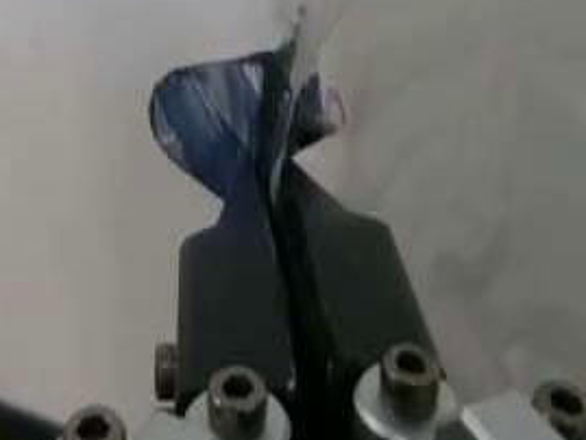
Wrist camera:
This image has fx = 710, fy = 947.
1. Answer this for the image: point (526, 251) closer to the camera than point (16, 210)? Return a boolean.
True
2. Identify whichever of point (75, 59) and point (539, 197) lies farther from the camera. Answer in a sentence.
I think point (75, 59).
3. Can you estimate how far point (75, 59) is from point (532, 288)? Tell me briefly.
Best guess: 41.3cm.
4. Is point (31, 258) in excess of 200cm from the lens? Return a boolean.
False
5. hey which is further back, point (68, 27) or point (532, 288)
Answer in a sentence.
Point (68, 27) is deeper.
